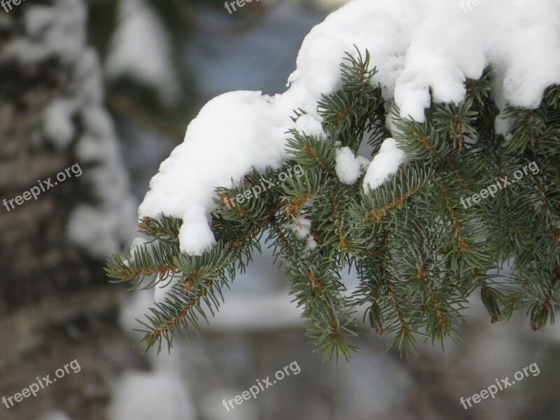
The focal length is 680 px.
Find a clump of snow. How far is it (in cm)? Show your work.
Location: (383, 164)
Opposite edges: (365, 192), (396, 142)
Apparent size = sqrt((396 - 365)^2 + (192 - 142)^2) = 59 px
Real size: about 4.3 cm
Depth = focal length * real size / apparent size = 680 * 4.3 / 59 = 49.6 cm
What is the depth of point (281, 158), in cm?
54.6
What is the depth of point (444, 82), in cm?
48.8
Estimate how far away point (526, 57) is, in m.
0.506
